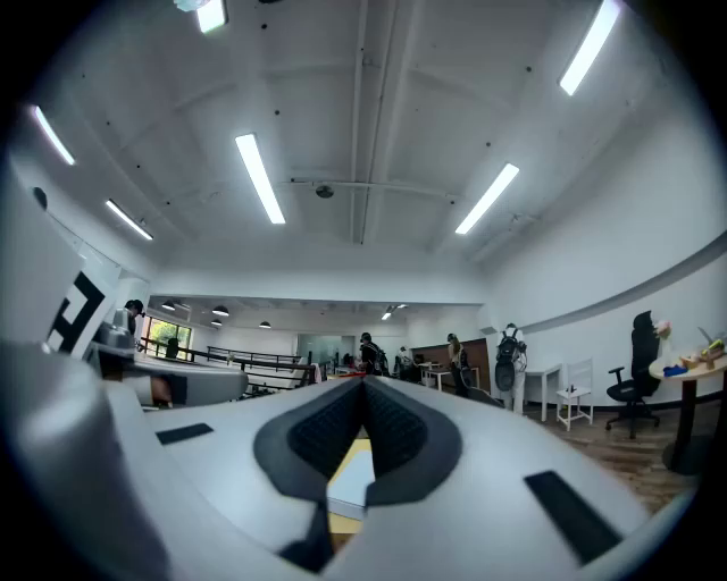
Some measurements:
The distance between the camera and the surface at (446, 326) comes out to 5.5 meters.
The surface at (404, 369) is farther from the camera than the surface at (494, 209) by 4.0 meters.
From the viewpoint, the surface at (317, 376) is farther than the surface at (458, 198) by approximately 0.8 meters.
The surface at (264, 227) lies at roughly 3.3 meters from the camera.
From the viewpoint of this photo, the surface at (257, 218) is 3.0 meters away.
